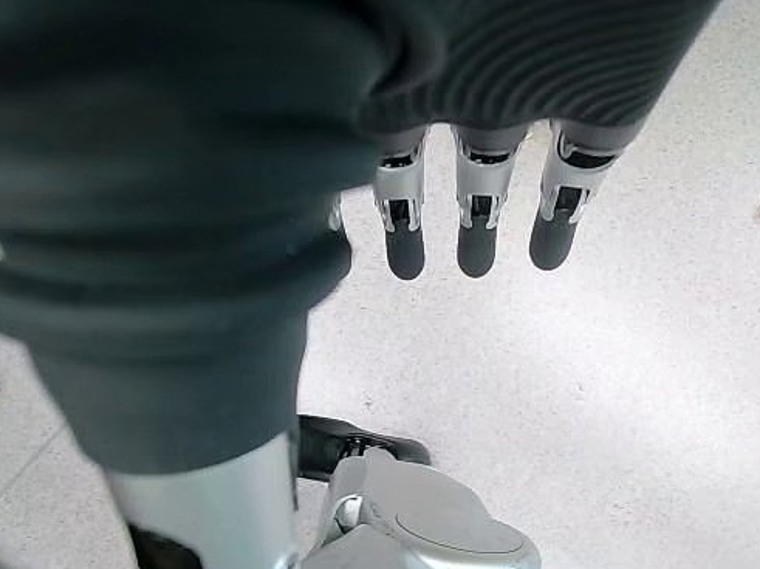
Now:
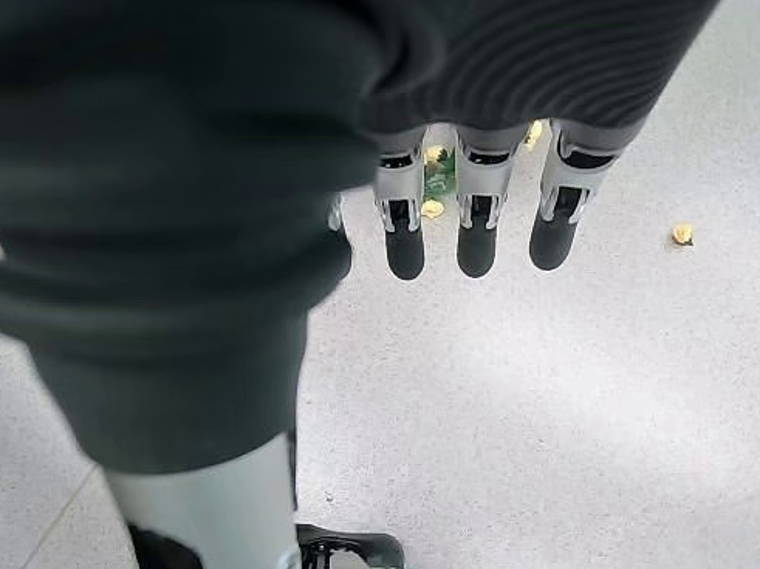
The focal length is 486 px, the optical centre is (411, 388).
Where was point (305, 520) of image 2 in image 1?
[342, 417]
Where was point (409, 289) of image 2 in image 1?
hidden
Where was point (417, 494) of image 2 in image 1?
[450, 415]
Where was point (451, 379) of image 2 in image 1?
[505, 312]
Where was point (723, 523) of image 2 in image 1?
[742, 501]
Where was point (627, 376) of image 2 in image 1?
[683, 342]
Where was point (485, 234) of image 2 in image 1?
on the gripper
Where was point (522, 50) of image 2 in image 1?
on the gripper
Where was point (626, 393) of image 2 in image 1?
[677, 359]
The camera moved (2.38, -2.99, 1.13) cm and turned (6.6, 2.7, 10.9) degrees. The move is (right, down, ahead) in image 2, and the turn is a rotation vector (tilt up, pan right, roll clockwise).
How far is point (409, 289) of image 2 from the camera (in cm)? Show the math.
Same point in image 1: hidden, so can't triangulate
Estimated depth ≈ 61.6 cm
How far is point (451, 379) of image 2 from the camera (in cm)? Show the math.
Same point in image 1: (505, 312)
Lens distortion: small
Corrected for the turn = (505, 312) rotated by (-6.6, -2.7, -10.9) degrees = (470, 355)
Shift in y = 355 - 379 = -24 px
Pixels from centre = 355 - 388 = -33 px
Depth = (focal length · move down - pixels from centre · move ahead) / shift = (486 · (-2.99) - (-33) · 1.13) / (-24) = (-1453.14 - (-37.29)) / (-24) = -1415.85 / (-24) = 59.0 cm
